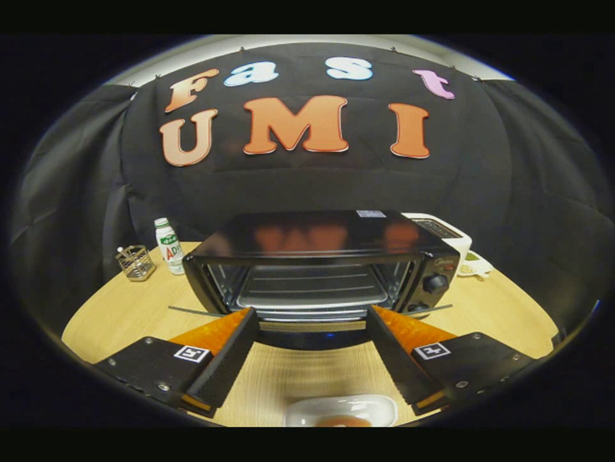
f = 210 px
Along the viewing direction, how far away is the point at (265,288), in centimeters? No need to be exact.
about 33 centimeters
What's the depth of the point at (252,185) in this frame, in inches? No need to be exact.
about 32 inches
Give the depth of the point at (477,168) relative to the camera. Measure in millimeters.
about 682 millimeters
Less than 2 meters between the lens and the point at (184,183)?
yes
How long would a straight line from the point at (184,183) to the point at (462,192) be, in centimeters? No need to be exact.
about 128 centimeters
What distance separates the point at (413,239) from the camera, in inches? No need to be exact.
about 10 inches
